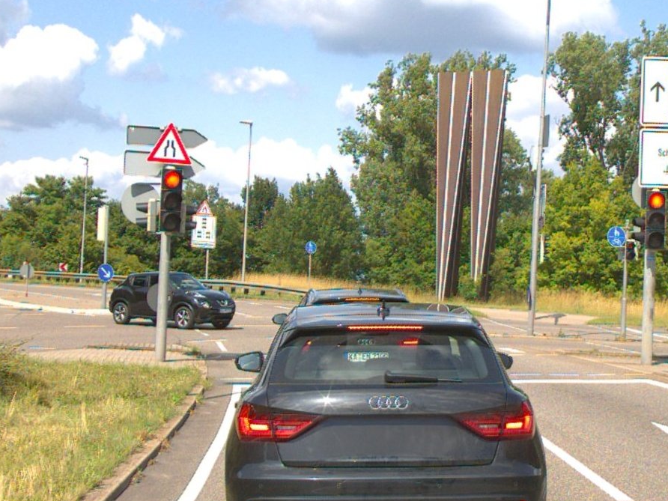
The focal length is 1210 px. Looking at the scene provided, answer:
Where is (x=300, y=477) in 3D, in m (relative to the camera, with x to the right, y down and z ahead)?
(-0.17, 1.10, 6.13)

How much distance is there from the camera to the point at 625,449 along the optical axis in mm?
11290

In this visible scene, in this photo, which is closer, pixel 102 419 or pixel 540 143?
pixel 102 419

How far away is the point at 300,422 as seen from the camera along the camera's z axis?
20.1 ft

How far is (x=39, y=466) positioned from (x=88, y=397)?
576cm

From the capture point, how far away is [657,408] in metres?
15.0

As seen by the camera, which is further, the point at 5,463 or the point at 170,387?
the point at 170,387

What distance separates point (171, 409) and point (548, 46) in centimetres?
2456

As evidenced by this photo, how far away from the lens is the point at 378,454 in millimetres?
6034

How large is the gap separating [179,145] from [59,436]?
12522 millimetres

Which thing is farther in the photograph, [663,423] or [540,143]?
[540,143]

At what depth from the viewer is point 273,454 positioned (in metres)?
6.15

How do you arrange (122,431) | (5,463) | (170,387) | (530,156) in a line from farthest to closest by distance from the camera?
(530,156) → (170,387) → (122,431) → (5,463)

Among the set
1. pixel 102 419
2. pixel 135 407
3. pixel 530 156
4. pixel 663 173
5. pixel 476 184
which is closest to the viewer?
pixel 102 419

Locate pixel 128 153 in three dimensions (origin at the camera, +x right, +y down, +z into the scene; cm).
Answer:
(-379, -171, 2270)

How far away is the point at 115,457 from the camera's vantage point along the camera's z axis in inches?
386

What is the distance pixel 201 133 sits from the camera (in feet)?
75.5

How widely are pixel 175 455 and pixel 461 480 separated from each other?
5583 mm

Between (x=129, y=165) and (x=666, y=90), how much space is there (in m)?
10.6

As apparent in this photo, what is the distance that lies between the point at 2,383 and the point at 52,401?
0.67m

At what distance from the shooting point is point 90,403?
13682 mm

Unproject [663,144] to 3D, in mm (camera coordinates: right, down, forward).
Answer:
(6540, -2009, 23733)

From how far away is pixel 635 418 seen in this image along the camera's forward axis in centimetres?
1386
